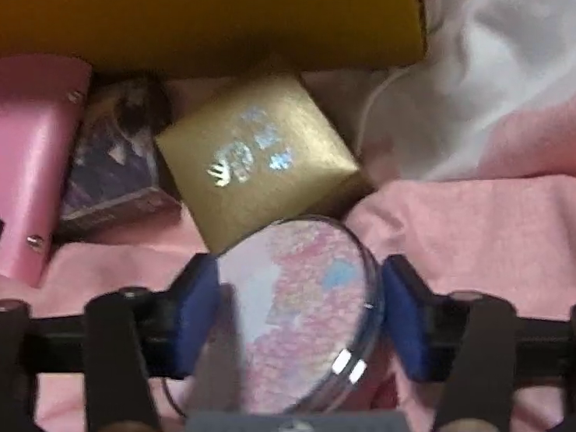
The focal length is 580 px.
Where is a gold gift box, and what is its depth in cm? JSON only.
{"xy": [259, 155], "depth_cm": 19.5}
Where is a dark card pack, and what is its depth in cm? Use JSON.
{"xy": [116, 152], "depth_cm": 23.6}
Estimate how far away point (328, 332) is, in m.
0.125
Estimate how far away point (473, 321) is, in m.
0.088
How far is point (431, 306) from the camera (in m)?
0.103
